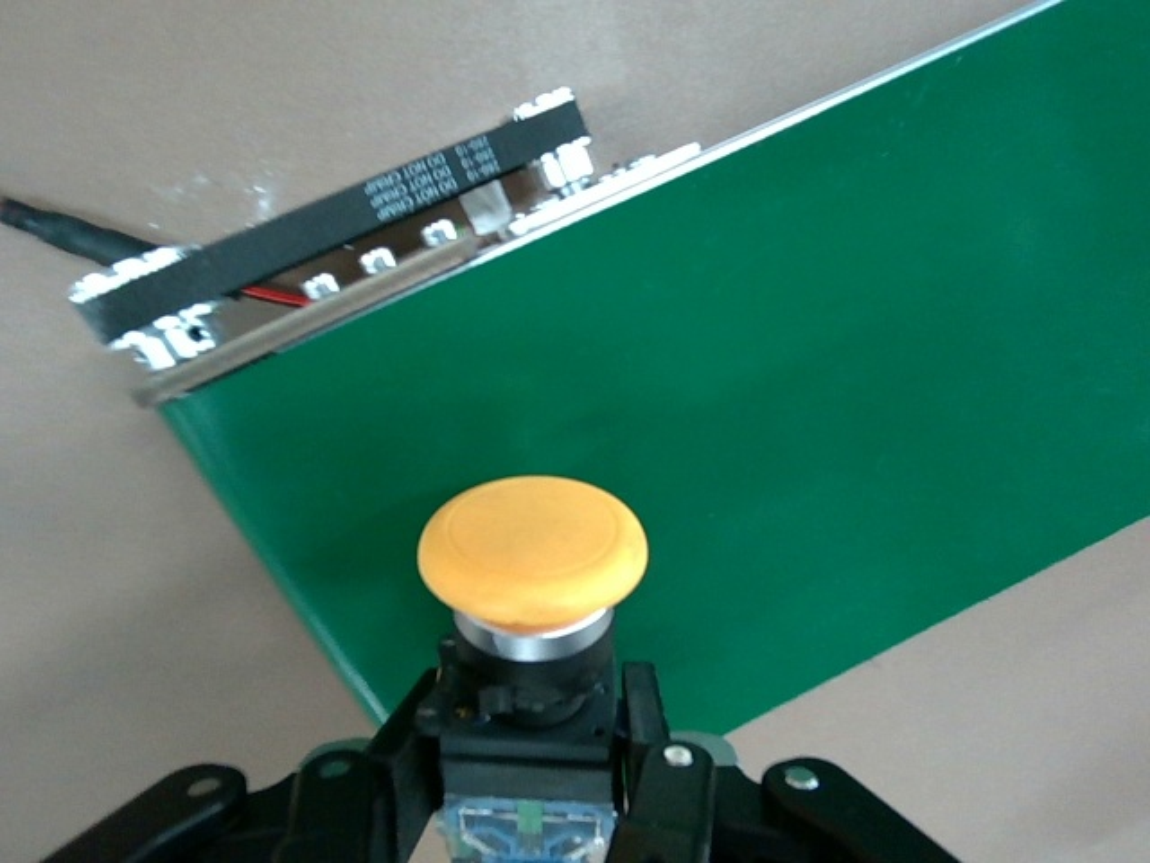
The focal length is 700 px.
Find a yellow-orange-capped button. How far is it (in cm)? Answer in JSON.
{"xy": [525, 552], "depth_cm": 11.6}
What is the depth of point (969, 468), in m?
0.192
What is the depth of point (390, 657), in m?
0.176
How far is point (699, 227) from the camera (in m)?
0.159
